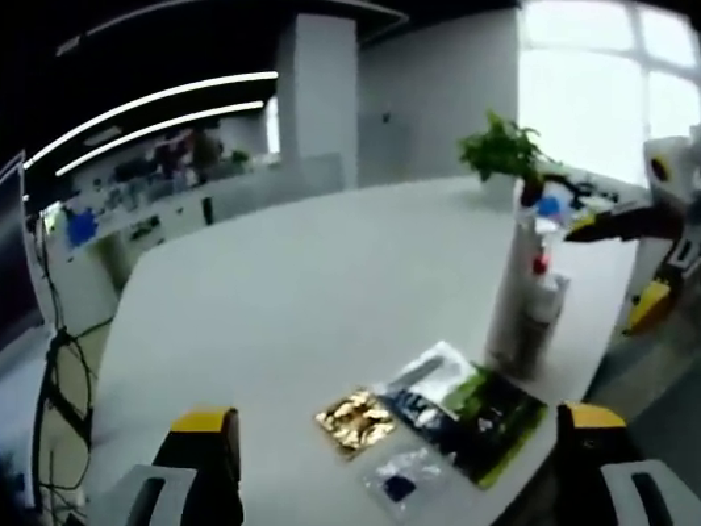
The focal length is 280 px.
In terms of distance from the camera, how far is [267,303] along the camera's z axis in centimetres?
45.8

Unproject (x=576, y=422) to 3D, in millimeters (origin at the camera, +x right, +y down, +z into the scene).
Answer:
(76, 54, 60)

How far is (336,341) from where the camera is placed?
13.98 inches

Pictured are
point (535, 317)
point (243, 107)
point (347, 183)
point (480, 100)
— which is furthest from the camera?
point (243, 107)

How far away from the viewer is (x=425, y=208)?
3.041ft

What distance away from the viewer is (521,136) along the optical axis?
33.77 inches

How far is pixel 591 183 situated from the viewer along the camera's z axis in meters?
1.053

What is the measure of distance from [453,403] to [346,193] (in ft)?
3.593

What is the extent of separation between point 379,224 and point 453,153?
215.4 cm

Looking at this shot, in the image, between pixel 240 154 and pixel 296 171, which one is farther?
pixel 240 154

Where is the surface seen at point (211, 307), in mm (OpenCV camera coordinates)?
(-258, 74, 463)

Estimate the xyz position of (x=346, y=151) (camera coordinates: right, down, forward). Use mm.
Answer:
(-67, -1188, 2827)

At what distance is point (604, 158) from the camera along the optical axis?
1347 millimetres

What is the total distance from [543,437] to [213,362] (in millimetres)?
405

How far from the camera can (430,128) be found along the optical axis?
256.9 centimetres

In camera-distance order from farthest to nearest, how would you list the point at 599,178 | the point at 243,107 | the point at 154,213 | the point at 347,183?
the point at 243,107, the point at 347,183, the point at 154,213, the point at 599,178

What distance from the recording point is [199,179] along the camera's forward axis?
3418 millimetres

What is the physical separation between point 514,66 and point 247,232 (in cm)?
246.2

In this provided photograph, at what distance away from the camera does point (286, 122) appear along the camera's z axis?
100.40 inches

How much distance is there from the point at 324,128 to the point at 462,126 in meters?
1.336

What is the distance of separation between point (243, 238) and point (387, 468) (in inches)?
29.36

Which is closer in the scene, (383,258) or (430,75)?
(383,258)

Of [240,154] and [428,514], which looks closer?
[428,514]
